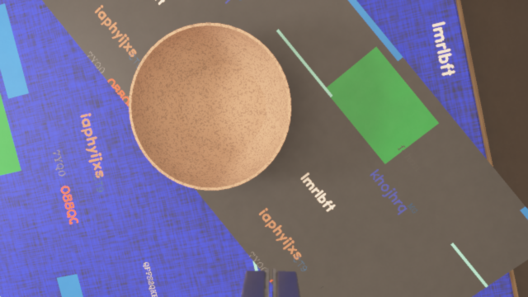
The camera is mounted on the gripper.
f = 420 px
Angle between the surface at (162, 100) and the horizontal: 57 deg
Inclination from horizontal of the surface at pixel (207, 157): 50 deg
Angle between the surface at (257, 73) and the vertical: 41 deg
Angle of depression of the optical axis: 80 deg
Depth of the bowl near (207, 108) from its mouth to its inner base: 5.1 centimeters
